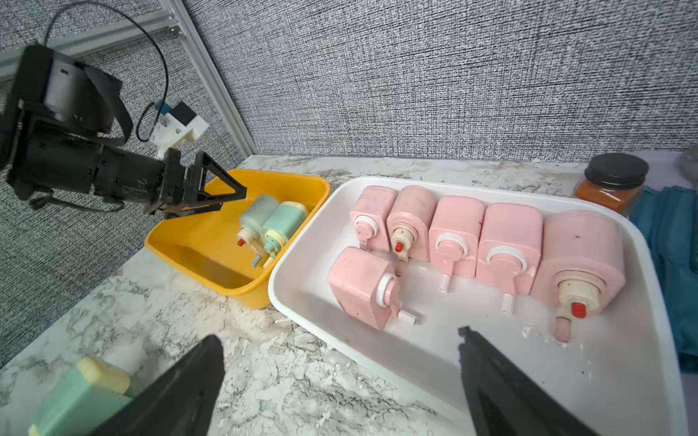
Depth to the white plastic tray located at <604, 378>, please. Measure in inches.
8.5
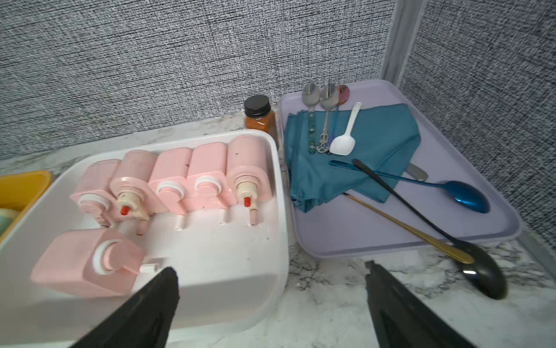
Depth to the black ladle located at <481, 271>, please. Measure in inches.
8.0
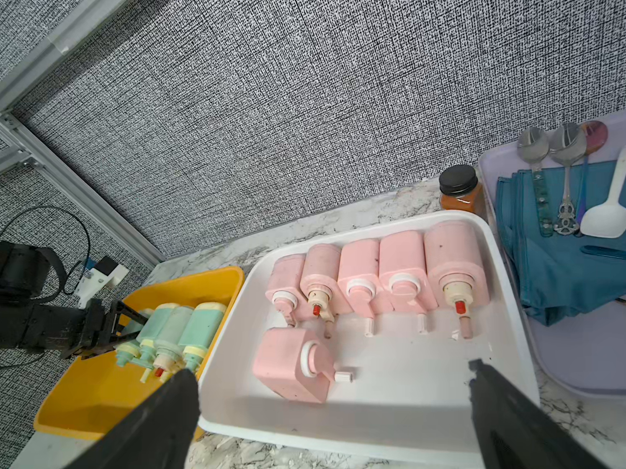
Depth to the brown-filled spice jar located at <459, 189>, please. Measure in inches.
12.9
